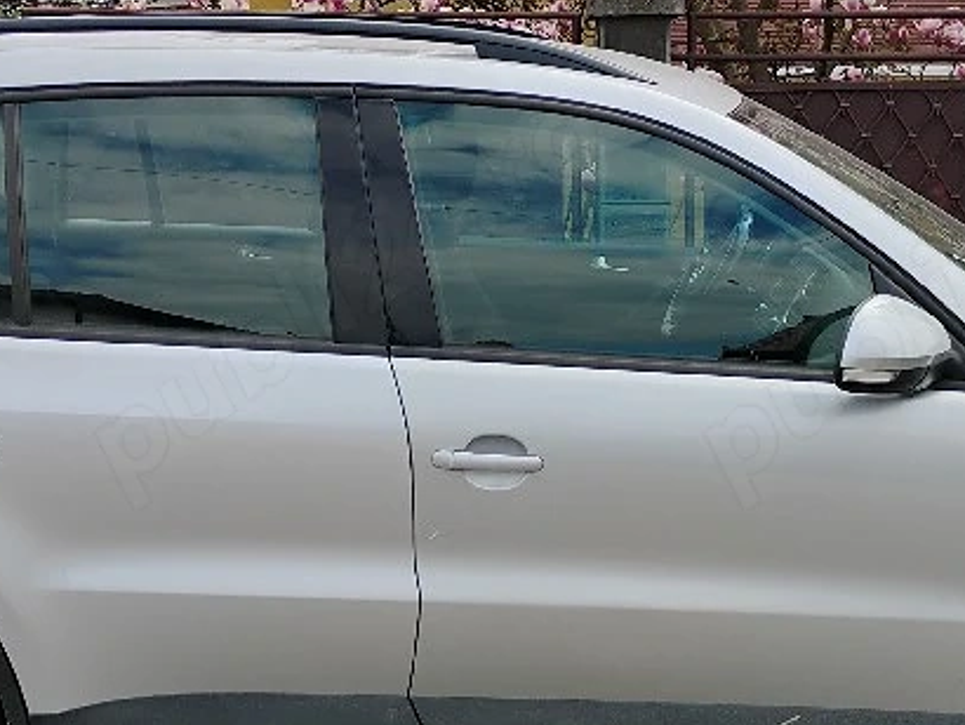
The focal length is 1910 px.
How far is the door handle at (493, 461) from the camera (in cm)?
328.6
